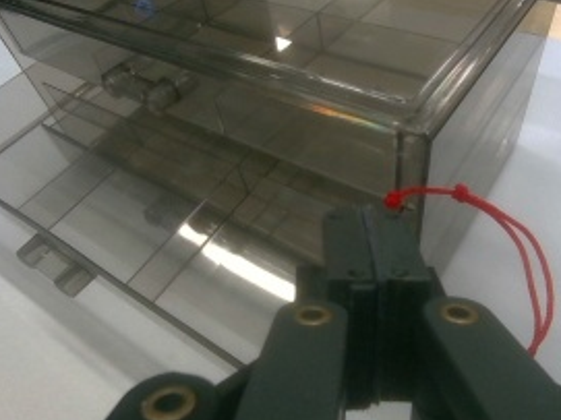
Depth of the spot at (23,21) minus depth of the spot at (365,112)?
a: 8 inches b: 4 inches
b

how far is the spot at (398,311) from the spot at (226,234) in real life
a: 6 inches b: 2 inches c: 4 inches
a

What's farther from the viewpoint: the spot at (299,156) or the spot at (226,234)?
a: the spot at (299,156) b: the spot at (226,234)
b

From the camera's point of view, which is nearer: the spot at (156,274) or the spot at (398,311)?
a: the spot at (156,274) b: the spot at (398,311)
b

Is the spot at (557,261) in excess of 11 inches from the lens?
a: Yes b: No
b

